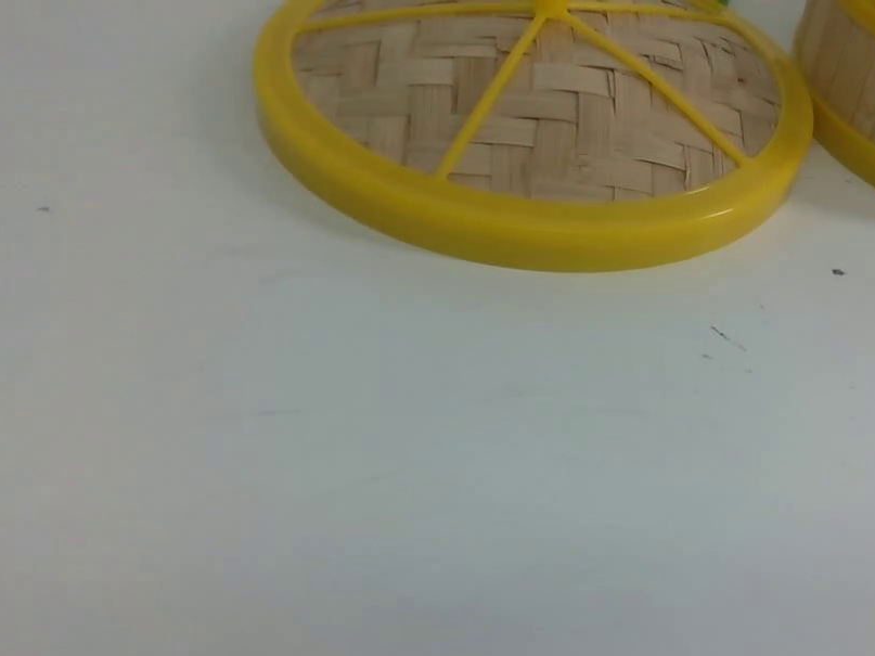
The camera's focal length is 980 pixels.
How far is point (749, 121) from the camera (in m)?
0.365
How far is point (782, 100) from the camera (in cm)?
38.7
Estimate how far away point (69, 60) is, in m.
0.384
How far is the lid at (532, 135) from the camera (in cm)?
36.4
